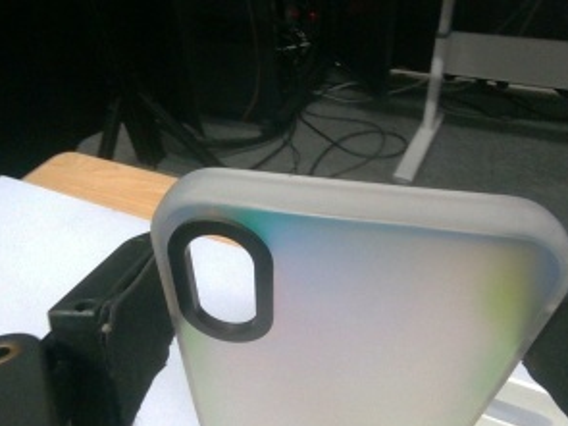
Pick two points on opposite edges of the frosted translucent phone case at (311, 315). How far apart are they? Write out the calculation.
Real size ≈ 6.7 cm
Opposite edges: (170, 315), (551, 315)
Size in the image = 551 - 170 = 381 px
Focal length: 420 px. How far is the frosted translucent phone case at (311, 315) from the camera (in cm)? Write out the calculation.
Depth = focal length × real size / size in the image = 420 × 6.7 / 381 = 7.4 cm
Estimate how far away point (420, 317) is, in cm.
7.3
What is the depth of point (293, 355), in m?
0.082
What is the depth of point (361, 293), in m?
0.071
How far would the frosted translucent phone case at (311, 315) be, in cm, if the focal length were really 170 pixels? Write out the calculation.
Depth = focal length × real size / size in the image = 170 × 6.7 / 381 = 3.0 cm
